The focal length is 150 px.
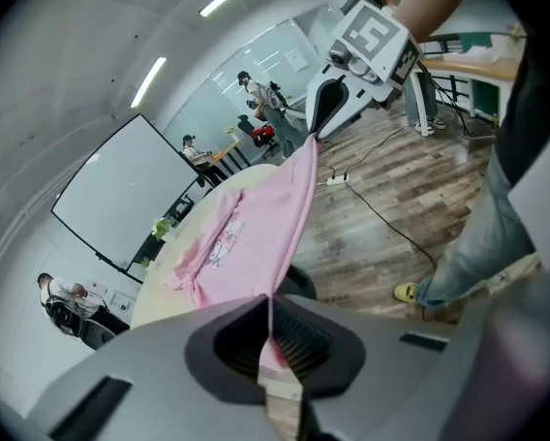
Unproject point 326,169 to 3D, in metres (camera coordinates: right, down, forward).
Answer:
(0.626, -0.618, 1.665)

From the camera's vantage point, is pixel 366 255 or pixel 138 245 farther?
pixel 138 245

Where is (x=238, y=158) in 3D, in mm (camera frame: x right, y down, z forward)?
(-933, -1625, 3564)

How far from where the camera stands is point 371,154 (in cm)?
136.9

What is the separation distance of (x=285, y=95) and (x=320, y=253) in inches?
135.31

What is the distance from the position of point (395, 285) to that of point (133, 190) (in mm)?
2000

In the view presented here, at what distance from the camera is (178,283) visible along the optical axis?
13.98 inches

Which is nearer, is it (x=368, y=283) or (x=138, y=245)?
(x=368, y=283)

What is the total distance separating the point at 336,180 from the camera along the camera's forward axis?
141.6 cm

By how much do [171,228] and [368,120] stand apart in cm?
286.7

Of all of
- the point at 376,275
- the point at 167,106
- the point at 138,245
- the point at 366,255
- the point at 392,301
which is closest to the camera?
the point at 392,301

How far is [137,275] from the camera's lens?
1999 millimetres

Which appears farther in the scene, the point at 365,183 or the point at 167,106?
the point at 167,106

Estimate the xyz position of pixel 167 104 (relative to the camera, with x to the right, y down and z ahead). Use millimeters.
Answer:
(-2752, -3062, 2625)

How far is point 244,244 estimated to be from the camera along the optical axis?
0.29 meters

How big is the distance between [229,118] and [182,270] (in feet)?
12.66

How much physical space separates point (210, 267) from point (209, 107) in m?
4.07

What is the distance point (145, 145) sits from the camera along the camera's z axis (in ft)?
3.17

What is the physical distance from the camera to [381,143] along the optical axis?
1364 mm

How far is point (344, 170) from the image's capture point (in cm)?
146.8

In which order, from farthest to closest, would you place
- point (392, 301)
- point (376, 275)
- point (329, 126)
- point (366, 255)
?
point (366, 255)
point (376, 275)
point (392, 301)
point (329, 126)

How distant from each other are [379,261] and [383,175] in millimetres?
801

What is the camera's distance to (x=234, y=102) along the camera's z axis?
2.78m
